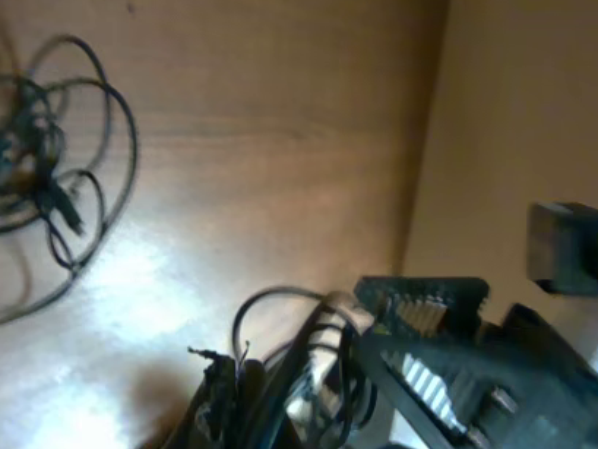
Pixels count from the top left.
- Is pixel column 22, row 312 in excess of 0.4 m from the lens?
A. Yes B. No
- B
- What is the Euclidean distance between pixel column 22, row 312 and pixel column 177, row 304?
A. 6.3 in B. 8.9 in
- A
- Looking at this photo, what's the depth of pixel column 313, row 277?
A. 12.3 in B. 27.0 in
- B
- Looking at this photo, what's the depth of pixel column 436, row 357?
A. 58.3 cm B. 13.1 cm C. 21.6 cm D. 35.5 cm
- C
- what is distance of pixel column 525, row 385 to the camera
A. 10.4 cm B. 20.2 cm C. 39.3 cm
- B
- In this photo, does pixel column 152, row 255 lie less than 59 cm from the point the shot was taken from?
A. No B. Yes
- B
